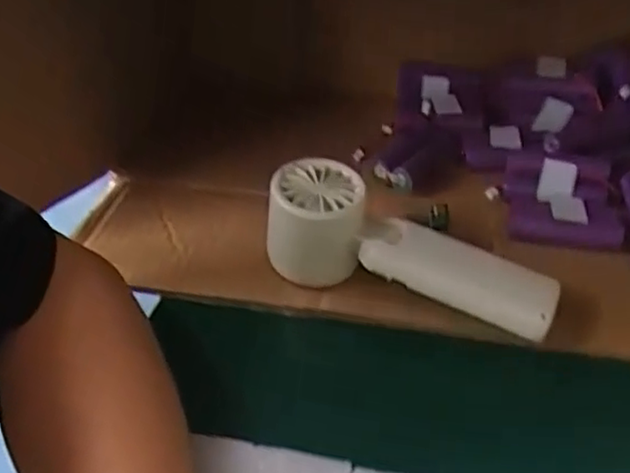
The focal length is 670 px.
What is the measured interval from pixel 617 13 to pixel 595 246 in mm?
134

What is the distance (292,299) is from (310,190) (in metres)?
0.07

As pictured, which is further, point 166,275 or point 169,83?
point 169,83

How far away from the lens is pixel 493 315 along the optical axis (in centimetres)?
34.9

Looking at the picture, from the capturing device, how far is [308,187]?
0.37 metres

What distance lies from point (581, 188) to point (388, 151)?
16.8 centimetres

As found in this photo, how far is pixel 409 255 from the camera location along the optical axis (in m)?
0.36

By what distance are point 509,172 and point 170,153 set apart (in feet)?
0.94

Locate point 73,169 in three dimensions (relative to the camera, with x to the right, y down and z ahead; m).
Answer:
(-0.255, -0.071, 0.706)

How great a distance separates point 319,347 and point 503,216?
0.500 ft

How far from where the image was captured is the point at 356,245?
1.223 ft

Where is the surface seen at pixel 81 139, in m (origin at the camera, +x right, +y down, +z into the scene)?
(-0.234, -0.097, 0.671)

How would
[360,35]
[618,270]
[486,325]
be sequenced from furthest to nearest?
[360,35]
[618,270]
[486,325]

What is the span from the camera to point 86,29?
562 millimetres

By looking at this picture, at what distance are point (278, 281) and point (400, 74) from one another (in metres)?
0.27

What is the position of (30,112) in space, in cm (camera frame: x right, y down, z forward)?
(-29.1, -12.7, 68.5)

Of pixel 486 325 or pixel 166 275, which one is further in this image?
pixel 166 275

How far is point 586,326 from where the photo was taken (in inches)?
14.35

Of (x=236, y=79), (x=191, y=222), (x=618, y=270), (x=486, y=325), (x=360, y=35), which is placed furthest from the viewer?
(x=360, y=35)

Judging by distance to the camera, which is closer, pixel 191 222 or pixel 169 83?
pixel 191 222

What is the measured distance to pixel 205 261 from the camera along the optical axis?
0.41 meters

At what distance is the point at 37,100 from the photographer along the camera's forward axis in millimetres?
668

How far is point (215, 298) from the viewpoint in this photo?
0.39 m
